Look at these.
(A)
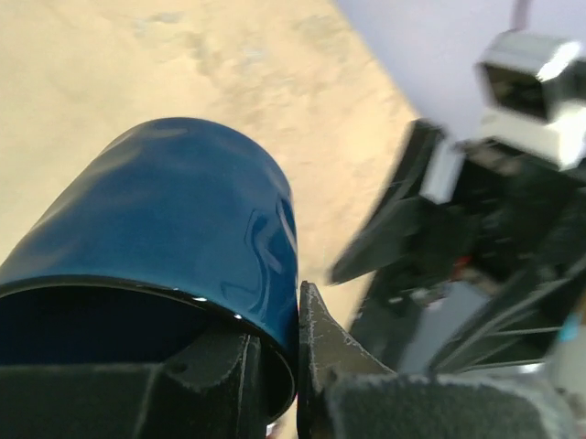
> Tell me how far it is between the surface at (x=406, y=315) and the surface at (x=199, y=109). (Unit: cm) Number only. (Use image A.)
42.7
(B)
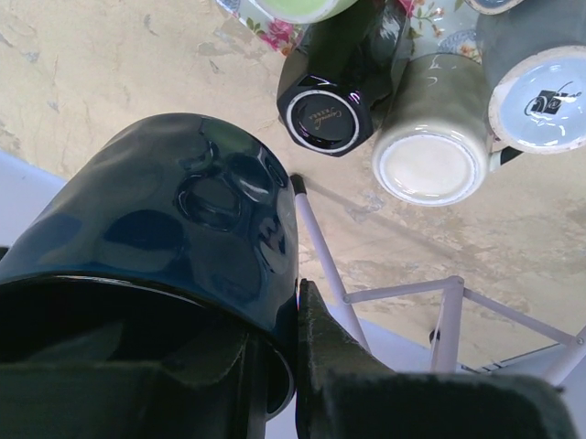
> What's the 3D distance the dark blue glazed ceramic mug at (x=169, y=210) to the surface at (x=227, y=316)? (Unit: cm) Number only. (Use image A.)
3.0
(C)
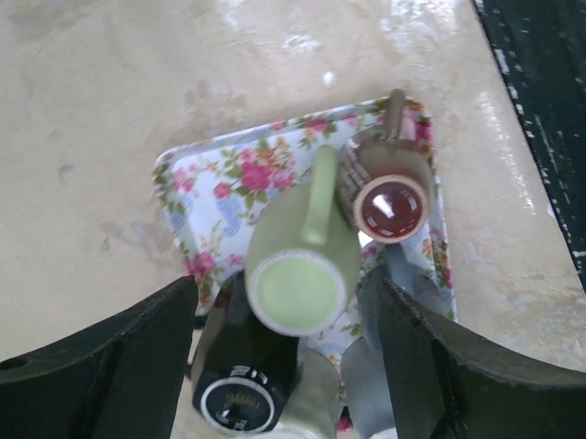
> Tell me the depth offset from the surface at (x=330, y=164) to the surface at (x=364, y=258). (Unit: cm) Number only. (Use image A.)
-33.7
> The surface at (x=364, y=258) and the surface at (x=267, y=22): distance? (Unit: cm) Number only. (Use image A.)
45.4
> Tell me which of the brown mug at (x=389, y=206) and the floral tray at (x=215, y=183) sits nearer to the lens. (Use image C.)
brown mug
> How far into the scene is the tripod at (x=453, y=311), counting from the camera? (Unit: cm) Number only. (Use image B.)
42.1
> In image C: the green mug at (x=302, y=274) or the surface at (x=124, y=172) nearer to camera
green mug at (x=302, y=274)
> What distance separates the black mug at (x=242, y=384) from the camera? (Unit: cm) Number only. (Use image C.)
23.8
